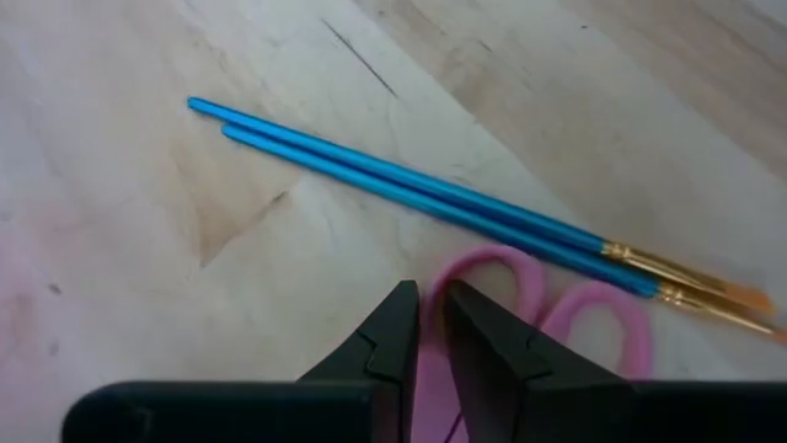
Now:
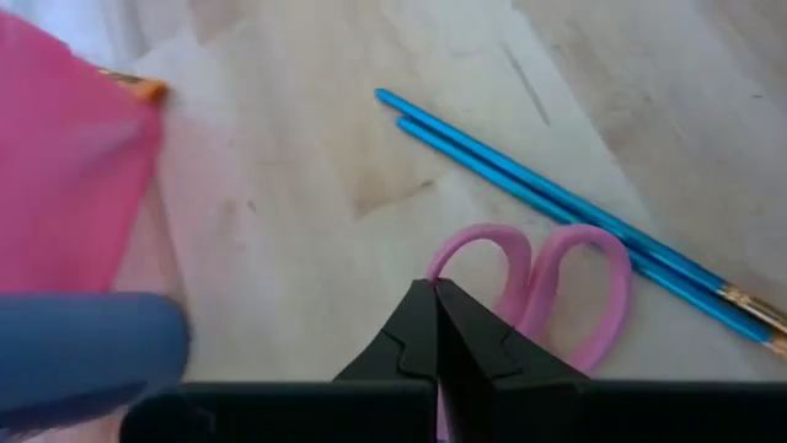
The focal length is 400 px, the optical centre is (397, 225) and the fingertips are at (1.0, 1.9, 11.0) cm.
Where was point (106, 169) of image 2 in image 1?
out of view
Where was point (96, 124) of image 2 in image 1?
out of view
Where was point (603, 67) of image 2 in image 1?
[433, 23]
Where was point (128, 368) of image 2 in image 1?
out of view
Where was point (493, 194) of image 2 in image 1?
[356, 192]
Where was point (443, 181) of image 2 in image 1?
[296, 190]
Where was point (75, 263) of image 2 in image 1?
out of view
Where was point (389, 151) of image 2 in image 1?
[221, 170]
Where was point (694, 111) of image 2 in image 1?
[534, 53]
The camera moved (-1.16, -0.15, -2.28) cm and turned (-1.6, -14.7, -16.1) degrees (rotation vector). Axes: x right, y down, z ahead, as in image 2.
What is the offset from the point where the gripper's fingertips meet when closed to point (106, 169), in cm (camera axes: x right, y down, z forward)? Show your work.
In image 1: out of view, so can't triangulate
Depth by eye ≈ 18.2 cm
Right of the camera ≈ -13.4 cm
Down from the camera ≈ -2.6 cm
Offset = (right, down, depth) − fingertips = (-13.4, -2.6, 18.2) − (1.0, 1.9, 11.0) = (-14.4, -4.5, 7.2) cm
Between the fingers? no
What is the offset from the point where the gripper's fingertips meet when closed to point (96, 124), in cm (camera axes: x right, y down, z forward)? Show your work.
In image 1: out of view, so can't triangulate
Depth by eye ≈ 17.3 cm
Right of the camera ≈ -13.2 cm
Down from the camera ≈ -4.4 cm
Offset = (right, down, depth) − fingertips = (-13.2, -4.4, 17.3) − (1.0, 1.9, 11.0) = (-14.2, -6.3, 6.3) cm
Between the fingers? no
